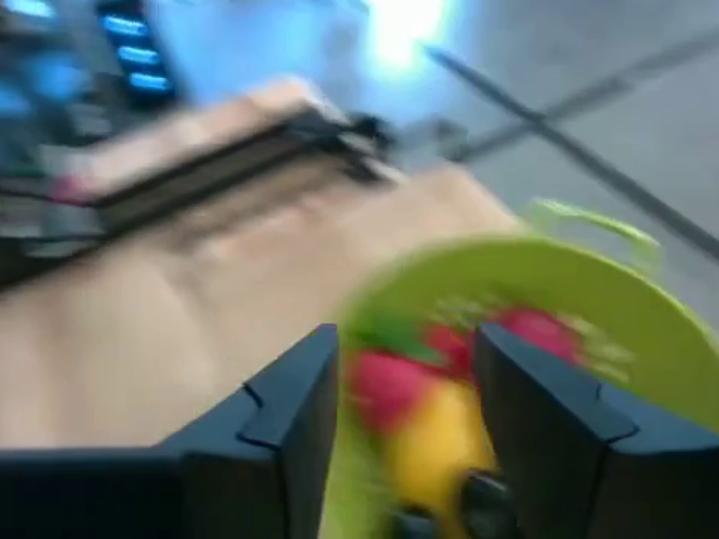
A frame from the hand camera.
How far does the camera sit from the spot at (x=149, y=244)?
~52.4 centimetres
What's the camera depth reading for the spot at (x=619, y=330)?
~19.4 centimetres
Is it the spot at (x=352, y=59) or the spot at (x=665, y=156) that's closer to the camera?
the spot at (x=665, y=156)
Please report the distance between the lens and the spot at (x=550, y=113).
~194.0 centimetres
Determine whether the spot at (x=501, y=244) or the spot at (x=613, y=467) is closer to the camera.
the spot at (x=613, y=467)
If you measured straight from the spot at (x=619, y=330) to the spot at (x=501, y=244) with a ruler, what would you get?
~5.8 centimetres
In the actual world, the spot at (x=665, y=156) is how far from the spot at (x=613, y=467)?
~203.3 centimetres
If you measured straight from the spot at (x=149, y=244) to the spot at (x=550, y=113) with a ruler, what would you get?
~183.0 centimetres
